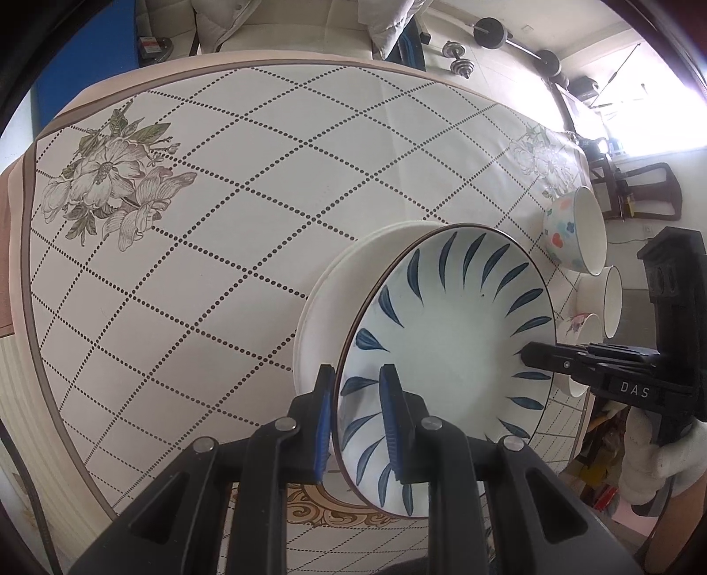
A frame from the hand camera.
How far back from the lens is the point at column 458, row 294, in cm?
15.0 cm
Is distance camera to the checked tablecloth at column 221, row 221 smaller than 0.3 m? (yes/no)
Yes
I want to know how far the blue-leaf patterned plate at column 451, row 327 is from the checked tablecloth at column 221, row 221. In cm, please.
17.7 cm
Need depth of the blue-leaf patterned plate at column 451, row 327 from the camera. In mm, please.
152 mm
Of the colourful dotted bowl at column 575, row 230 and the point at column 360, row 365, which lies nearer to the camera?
The point at column 360, row 365
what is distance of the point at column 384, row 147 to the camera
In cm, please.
21.3 cm
